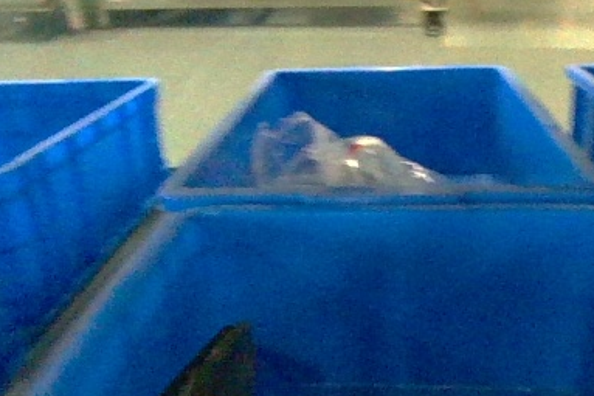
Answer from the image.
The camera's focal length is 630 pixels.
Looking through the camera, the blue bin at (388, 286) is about forty-seven centimetres away.
